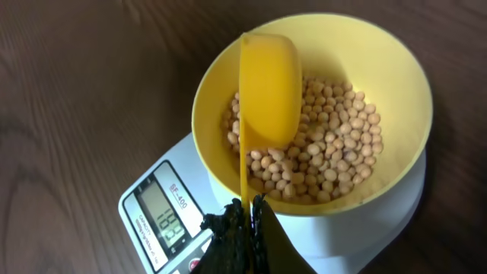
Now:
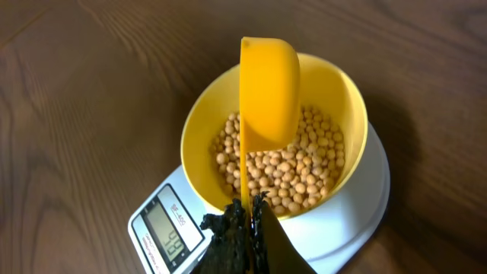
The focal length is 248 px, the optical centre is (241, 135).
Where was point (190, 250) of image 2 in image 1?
[192, 237]
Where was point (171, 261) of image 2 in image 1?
[170, 247]
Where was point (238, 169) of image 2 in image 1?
[255, 148]
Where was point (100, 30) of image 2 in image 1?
out of view
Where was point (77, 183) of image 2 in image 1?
[58, 153]
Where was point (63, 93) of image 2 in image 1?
[39, 49]
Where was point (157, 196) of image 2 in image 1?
[153, 174]
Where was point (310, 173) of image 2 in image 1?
[342, 158]
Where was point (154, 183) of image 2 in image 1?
[147, 154]
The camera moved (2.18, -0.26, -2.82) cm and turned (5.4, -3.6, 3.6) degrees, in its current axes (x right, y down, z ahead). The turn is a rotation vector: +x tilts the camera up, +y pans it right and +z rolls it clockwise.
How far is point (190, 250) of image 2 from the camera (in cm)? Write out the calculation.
Same point in image 1: (192, 237)
Lens distortion: small
With the camera's turn undone = (192, 237) rotated by (-5.4, 3.6, -3.6) degrees = (214, 267)
Shift in x = 214 − 190 = 24 px
Pixels from centre = 214 − 241 = -27 px
Depth = (focal length × move right − pixels from centre × move ahead) ÷ shift = (248 × 2.18 − (-27) × (-2.82)) ÷ 24 = (540.64 − 76.14) ÷ 24 = 464.5 ÷ 24 = 19.4 cm
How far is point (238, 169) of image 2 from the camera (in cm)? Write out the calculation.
Same point in image 1: (255, 148)
Lens distortion: small
With the camera's turn undone = (255, 148) rotated by (-5.4, 3.6, -3.6) degrees = (272, 170)
Shift in x = 272 − 238 = 34 px
Pixels from centre = 272 − 241 = 31 px
Depth = (focal length × move right − pixels from centre × move ahead) ÷ shift = (248 × 2.18 − 31 × (-2.82)) ÷ 34 = (540.64 − (-87.42)) ÷ 34 = 628.06 ÷ 34 = 18.5 cm
